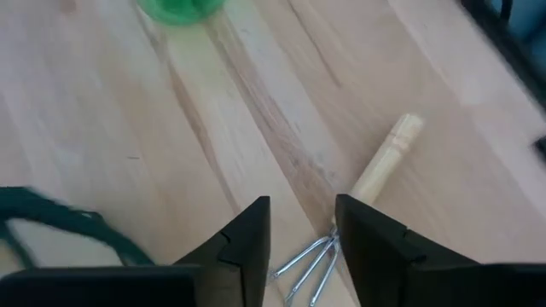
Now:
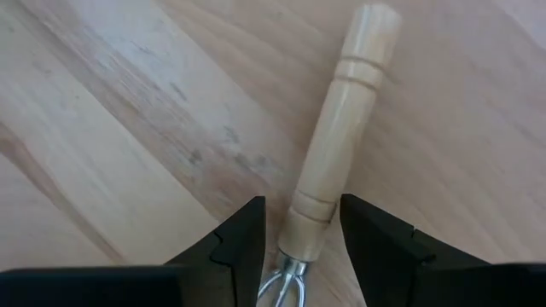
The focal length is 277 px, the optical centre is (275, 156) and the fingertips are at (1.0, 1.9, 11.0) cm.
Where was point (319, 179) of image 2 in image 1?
[363, 193]
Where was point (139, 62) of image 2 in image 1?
[282, 106]
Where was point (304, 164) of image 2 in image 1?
[356, 182]
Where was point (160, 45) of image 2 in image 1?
[295, 101]
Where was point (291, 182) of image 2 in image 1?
[344, 190]
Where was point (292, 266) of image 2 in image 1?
[332, 236]
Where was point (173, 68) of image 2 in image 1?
[298, 115]
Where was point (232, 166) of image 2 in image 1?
[315, 173]
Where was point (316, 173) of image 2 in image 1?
[362, 189]
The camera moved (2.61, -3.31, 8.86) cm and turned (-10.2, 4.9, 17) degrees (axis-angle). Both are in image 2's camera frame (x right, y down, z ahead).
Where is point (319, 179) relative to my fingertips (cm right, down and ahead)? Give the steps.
In image 1: (363, 193)
Lens distortion: small
With the camera's turn undone = (363, 193) rotated by (10.2, -4.9, -17) degrees = (337, 121)
Disparity in y = 121 − 179 = -58 px
Pixels from centre = 121 − 156 = -35 px
Depth = (focal length × move down − pixels from centre × move ahead) / disparity = (277 × (-3.31) − (-35) × 8.86) / (-58) = (-916.87 − (-310.1)) / (-58) = -606.77 / (-58) = 10.5 cm
Right of the camera = (x − centre x) × depth / focal length = (319 − 275) × 10.5 / 277 = 1.7 cm
Down from the camera = (y − centre y) × depth / focal length = (179 − 156) × 10.5 / 277 = 0.9 cm
Offset = (right, down, depth) − fingertips = (1.7, 0.9, 10.5) − (1.0, 1.9, 11.0) = (0.7, -1.0, -0.5) cm
Between the fingers? maybe
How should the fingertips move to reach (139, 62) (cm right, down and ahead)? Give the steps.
In image 1: (282, 106)
Lens distortion: small
With the camera's turn undone = (282, 106) rotated by (10.2, -4.9, -17) degrees = (235, 57)
Disparity in x = 235 − 139 = 96 px
Pixels from centre = 235 − 275 = -40 px
Depth = (focal length × move right − pixels from centre × move ahead) / disparity = (277 × 2.61 − (-40) × 8.86) / 96 = (722.97 − (-354.4)) / 96 = 1077.37 / 96 = 11.2 cm
Right of the camera = (x − centre x) × depth / focal length = (139 − 275) × 11.2 / 277 = -5.5 cm
Down from the camera = (y − centre y) × depth / focal length = (62 − 156) × 11.2 / 277 = -3.8 cm
Offset = (right, down, depth) − fingertips = (-5.5, -3.8, 11.2) − (1.0, 1.9, 11.0) = (-6.5, -5.7, 0.2) cm
Between the fingers? no
